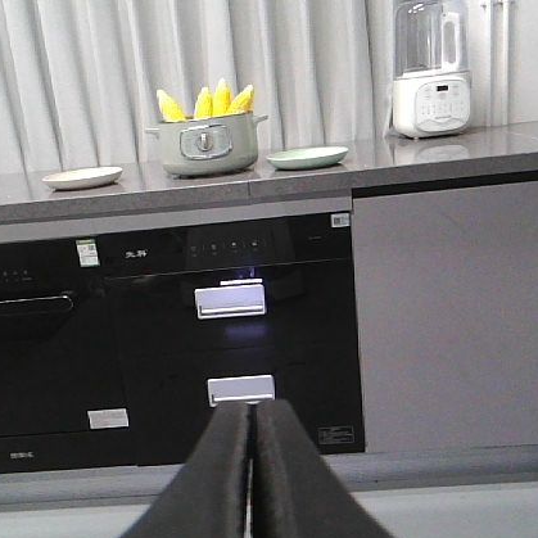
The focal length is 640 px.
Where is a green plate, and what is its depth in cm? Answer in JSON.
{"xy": [307, 157], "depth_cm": 153.9}
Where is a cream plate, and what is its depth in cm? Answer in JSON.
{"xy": [84, 177], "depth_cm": 161.9}
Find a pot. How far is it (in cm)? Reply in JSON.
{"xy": [208, 144], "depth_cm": 146.5}
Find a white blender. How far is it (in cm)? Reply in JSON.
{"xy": [429, 71], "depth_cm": 177.9}
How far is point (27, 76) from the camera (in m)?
1.973
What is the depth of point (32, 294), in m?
1.528
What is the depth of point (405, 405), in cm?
157.5
